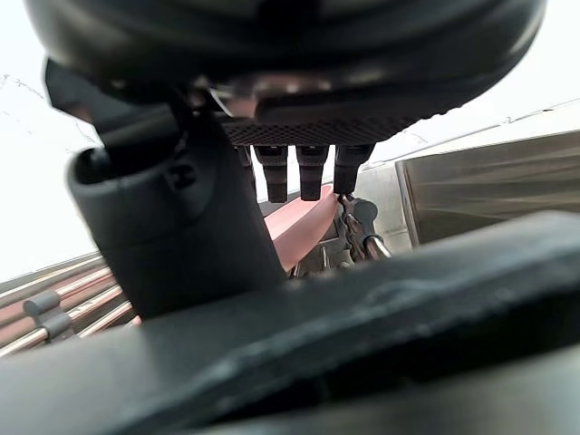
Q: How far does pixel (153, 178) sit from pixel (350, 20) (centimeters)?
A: ~4.1 cm.
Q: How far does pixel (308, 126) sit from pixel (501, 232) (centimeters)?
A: ~5.1 cm.
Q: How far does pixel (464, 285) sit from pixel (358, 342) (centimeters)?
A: ~2.1 cm.
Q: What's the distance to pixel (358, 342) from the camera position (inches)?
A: ~1.8 in.
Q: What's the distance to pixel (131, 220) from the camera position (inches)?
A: ~1.9 in.
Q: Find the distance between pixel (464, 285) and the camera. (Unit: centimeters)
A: ~4.8 cm.
